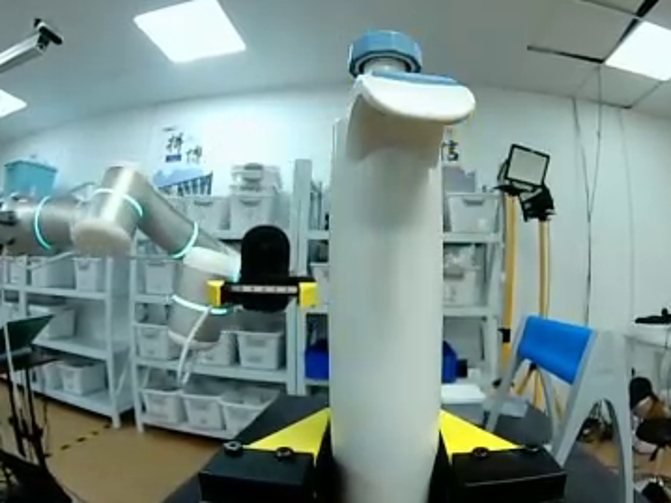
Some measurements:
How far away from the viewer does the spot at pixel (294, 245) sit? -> 227.6 cm
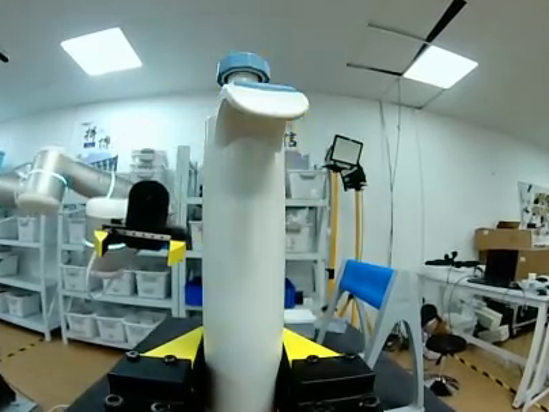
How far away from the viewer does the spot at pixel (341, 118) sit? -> 293.6 cm
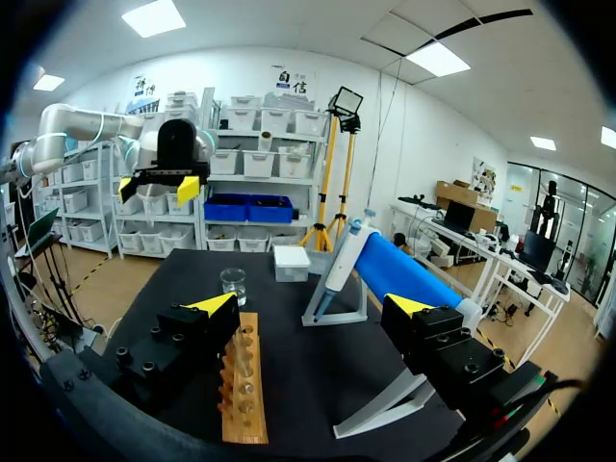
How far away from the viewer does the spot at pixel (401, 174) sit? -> 268.3 cm
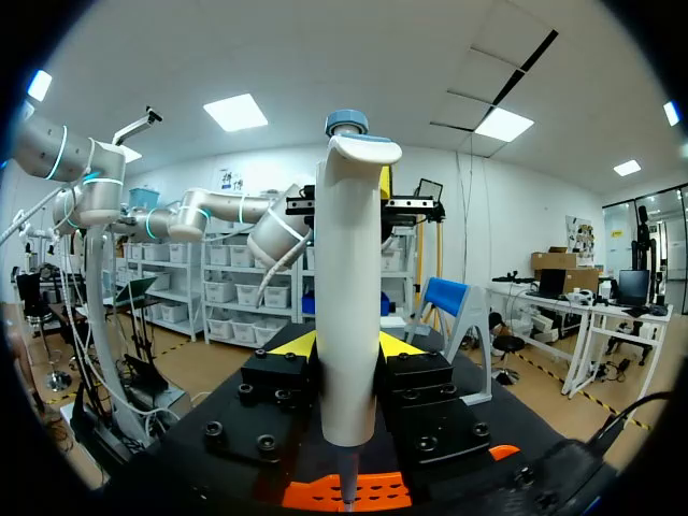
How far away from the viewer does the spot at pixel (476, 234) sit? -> 270.7 cm
